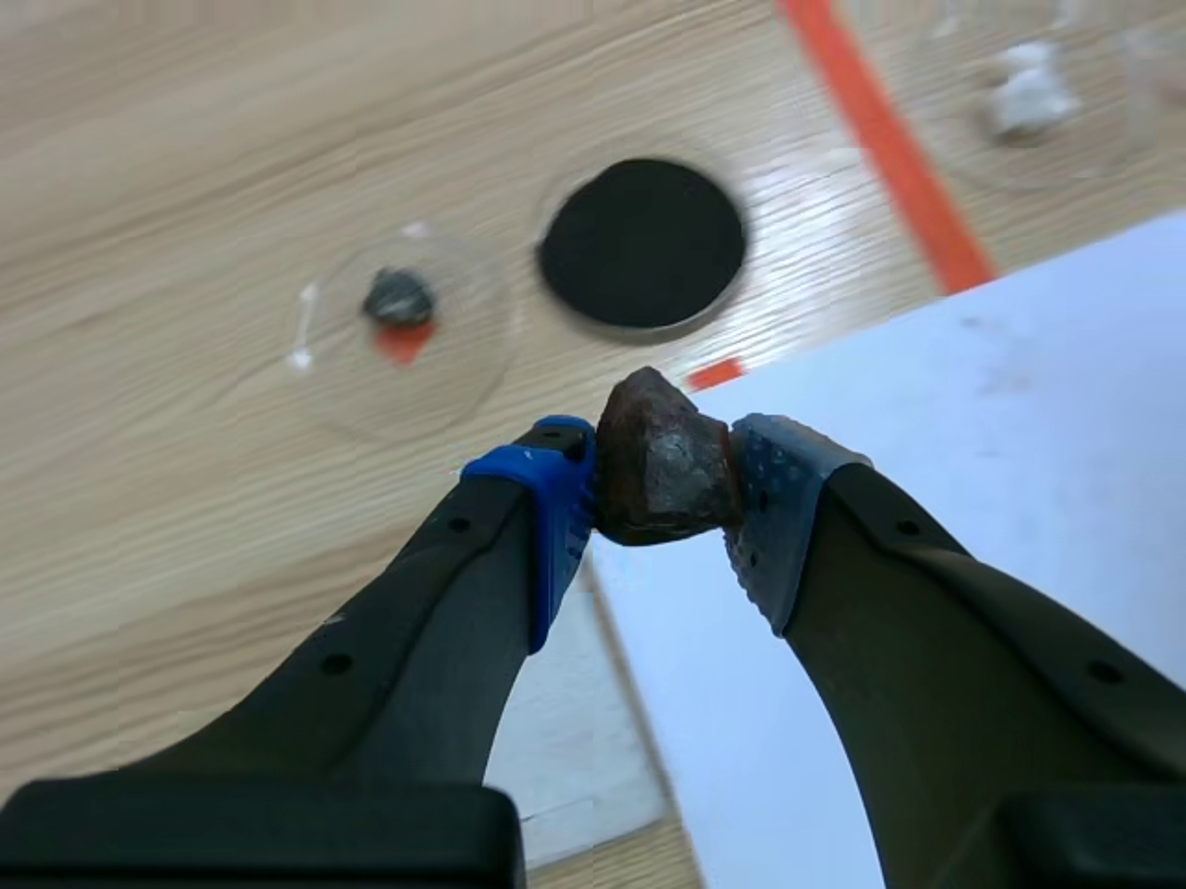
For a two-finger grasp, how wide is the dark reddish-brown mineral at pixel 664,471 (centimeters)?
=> Something like 2.5 cm.
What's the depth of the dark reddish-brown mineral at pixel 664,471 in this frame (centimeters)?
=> The dark reddish-brown mineral at pixel 664,471 sits about 12.7 cm away.
